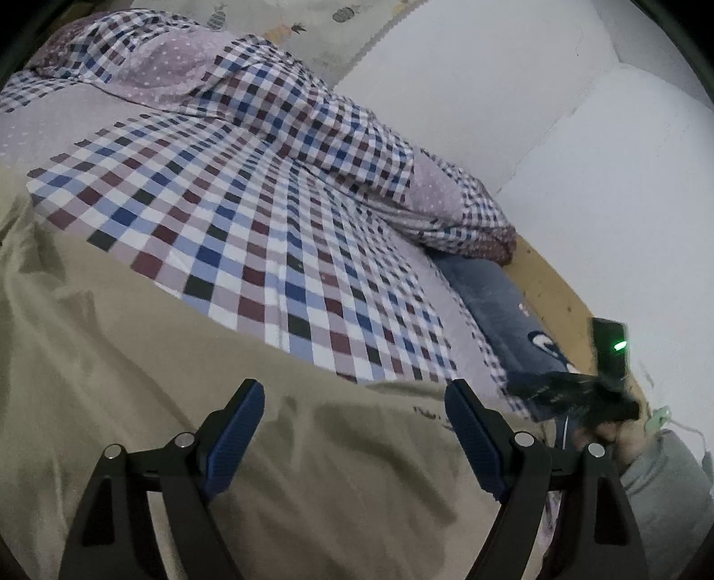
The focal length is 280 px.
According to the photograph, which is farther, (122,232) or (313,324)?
(313,324)

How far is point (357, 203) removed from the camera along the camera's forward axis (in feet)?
2.49

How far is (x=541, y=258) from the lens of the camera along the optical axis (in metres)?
1.07

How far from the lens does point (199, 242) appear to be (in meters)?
0.24

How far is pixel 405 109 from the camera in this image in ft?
3.41

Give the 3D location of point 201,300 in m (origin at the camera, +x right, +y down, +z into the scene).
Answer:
(-0.124, 0.007, 0.198)

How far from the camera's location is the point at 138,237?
18.8cm

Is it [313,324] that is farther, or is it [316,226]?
[316,226]

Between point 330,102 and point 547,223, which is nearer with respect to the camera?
point 330,102

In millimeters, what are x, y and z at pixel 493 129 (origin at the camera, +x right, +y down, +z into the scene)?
(710, -854, 1149)

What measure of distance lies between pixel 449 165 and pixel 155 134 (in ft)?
3.60

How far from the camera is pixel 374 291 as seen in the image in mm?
441

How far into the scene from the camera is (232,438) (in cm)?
7.4

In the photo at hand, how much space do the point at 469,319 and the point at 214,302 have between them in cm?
80.2

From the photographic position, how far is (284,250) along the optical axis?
1.097ft

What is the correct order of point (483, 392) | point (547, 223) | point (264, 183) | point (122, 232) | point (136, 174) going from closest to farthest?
1. point (122, 232)
2. point (136, 174)
3. point (264, 183)
4. point (483, 392)
5. point (547, 223)

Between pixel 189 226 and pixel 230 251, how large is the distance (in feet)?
0.18

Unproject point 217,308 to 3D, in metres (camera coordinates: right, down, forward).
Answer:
(-0.113, 0.014, 0.206)

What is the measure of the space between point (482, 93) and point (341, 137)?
37.26 inches

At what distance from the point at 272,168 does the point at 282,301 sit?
0.40 m

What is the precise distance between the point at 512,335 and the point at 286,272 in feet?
2.50

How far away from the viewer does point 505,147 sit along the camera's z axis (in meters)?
1.23

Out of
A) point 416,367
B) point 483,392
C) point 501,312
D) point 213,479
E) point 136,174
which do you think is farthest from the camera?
point 501,312
